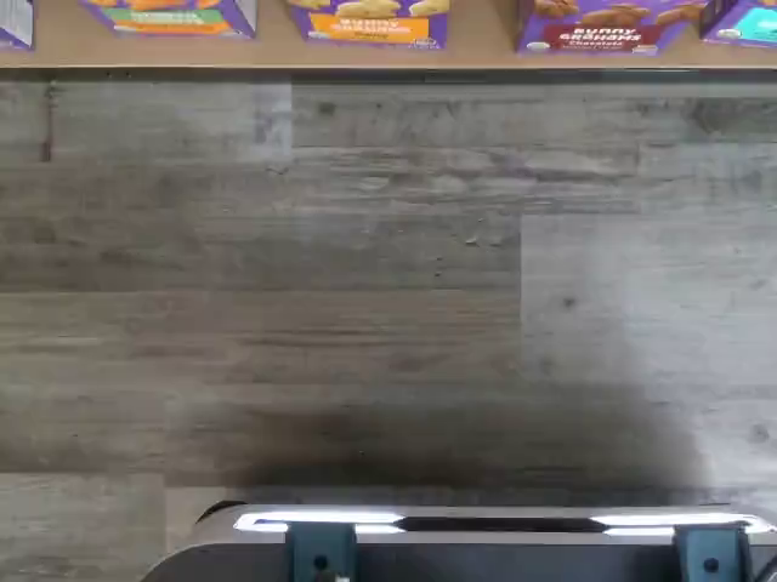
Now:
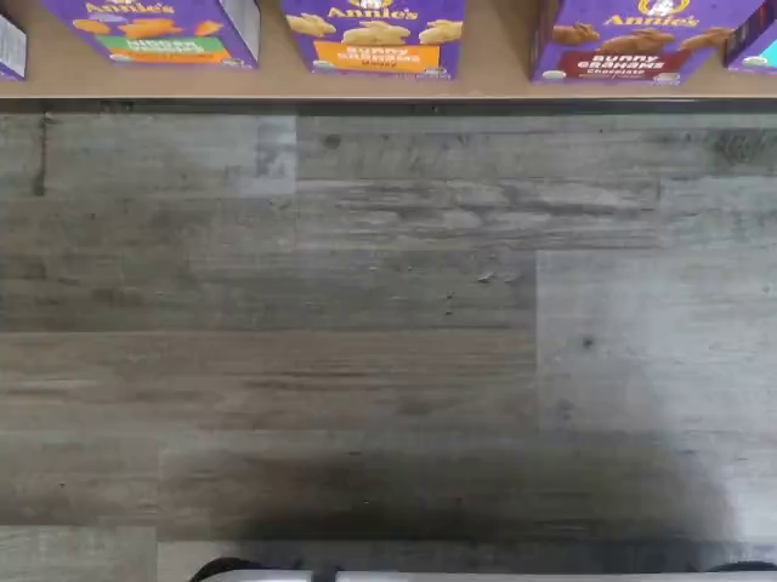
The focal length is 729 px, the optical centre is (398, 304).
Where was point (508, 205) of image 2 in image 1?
[495, 171]
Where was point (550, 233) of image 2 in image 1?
[535, 198]
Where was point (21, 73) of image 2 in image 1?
[28, 43]
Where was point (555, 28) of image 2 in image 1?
[537, 2]
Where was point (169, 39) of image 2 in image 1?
[172, 11]
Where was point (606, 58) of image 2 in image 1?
[586, 31]
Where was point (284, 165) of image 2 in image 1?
[281, 133]
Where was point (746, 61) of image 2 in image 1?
[720, 33]
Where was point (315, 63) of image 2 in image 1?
[310, 34]
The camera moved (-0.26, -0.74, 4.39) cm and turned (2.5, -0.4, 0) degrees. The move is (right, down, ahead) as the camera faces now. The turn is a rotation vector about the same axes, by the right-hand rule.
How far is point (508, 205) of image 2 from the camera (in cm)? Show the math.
In image 1: (495, 171)
Lens distortion: small
Corrected for the turn = (495, 171) rotated by (-2.5, 0.4, 0) degrees = (499, 204)
Shift in x = 499 - 508 = -9 px, too small to triangulate
Depth: about 75.7 cm
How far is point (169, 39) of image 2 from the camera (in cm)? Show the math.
In image 1: (172, 11)
Lens distortion: small
Corrected for the turn = (172, 11) rotated by (-2.5, 0.4, 0) degrees = (181, 48)
Shift in x = 181 - 169 = 12 px
Pixels from centre = 181 - 398 = -217 px
Depth = (focal length * move right - pixels from centre * move ahead) / shift = (729 * (-0.26) - (-217) * 4.39) / 12 = (-189.54 - (-952.63)) / 12 = 763.09 / 12 = 63.6 cm
